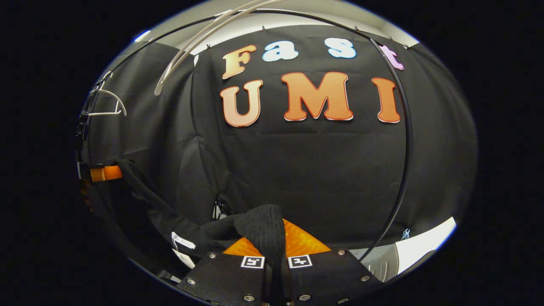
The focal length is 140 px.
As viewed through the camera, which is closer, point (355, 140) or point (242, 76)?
point (355, 140)

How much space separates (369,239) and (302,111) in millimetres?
1153

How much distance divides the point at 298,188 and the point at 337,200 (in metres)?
0.25

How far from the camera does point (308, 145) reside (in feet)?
2.28

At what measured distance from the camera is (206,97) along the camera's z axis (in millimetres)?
871

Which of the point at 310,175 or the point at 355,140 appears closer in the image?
the point at 355,140

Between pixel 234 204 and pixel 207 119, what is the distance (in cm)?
78.6

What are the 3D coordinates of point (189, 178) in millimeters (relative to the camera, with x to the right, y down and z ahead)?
(-622, 189, 857)

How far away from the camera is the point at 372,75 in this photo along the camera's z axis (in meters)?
0.48

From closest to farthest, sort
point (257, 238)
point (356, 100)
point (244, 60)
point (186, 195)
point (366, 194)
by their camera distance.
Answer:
point (257, 238), point (356, 100), point (366, 194), point (244, 60), point (186, 195)

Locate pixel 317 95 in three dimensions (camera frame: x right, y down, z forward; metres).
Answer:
(0.231, -0.356, 0.614)

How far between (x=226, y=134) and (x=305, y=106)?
0.57 metres

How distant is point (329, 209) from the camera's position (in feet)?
2.37

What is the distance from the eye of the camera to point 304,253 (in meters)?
0.07

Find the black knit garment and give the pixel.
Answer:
(261, 228)

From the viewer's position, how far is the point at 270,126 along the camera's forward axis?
0.75 m

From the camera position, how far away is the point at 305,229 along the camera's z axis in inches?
31.93

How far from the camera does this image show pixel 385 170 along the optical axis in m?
0.56
